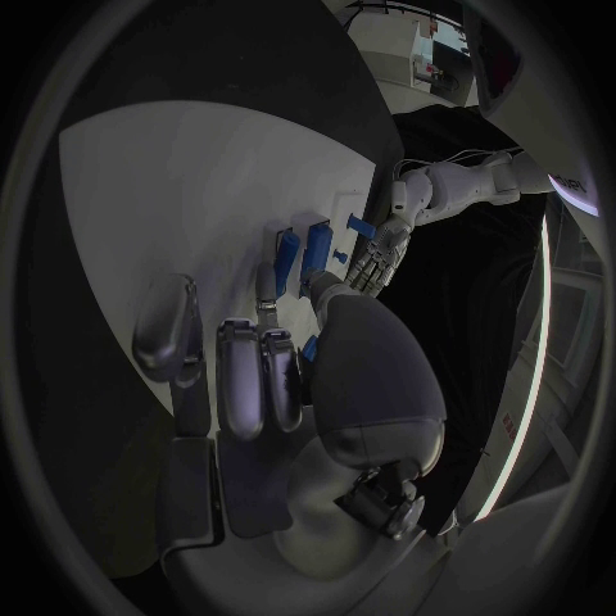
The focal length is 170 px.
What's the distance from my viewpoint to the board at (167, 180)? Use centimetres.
5.7cm

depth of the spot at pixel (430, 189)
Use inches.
12.8in

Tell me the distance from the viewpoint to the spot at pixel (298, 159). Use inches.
4.7in

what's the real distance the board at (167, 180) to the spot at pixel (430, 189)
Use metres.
0.505m

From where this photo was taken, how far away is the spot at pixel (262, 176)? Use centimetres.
10.2cm

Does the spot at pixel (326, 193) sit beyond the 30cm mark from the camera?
no

